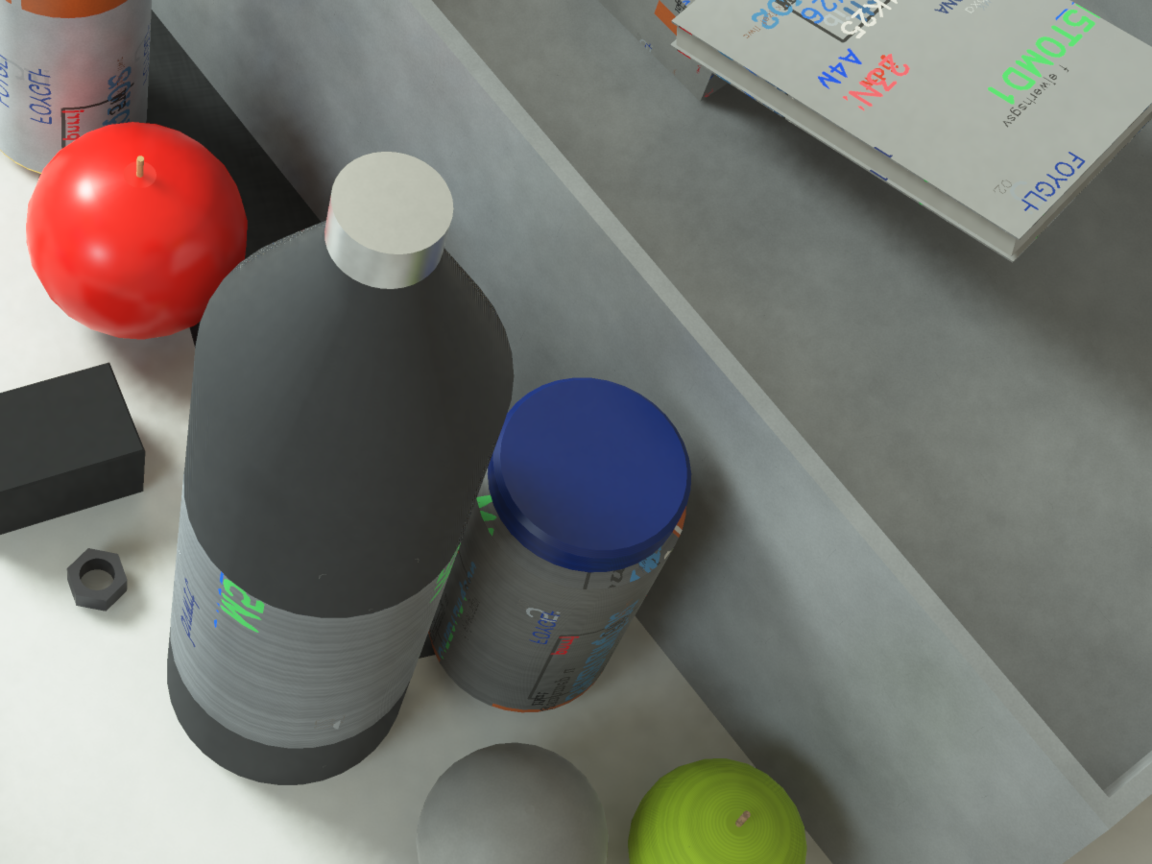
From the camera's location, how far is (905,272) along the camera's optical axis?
927 millimetres

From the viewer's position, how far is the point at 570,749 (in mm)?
795

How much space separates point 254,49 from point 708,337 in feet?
0.871

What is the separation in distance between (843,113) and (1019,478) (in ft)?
0.555

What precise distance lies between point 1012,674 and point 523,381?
0.229 metres

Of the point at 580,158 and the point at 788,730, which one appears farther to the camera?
the point at 580,158

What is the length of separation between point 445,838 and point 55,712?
0.155 metres

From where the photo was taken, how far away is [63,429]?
2.545 ft

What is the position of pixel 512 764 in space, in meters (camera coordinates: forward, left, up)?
(0.722, 0.022, -0.113)

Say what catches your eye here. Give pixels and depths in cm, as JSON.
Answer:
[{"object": "nut", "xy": [94, 564], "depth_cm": 78.5}]

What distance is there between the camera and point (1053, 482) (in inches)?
35.07

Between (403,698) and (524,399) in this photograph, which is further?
(403,698)

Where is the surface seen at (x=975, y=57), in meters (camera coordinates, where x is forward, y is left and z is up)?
(0.884, -0.167, 0.156)

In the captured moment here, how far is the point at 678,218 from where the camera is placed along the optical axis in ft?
3.004

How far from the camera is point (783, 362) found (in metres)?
0.892

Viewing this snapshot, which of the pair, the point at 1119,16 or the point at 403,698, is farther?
the point at 1119,16

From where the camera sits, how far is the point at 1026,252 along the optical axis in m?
0.945

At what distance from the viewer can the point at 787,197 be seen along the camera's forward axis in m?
0.933
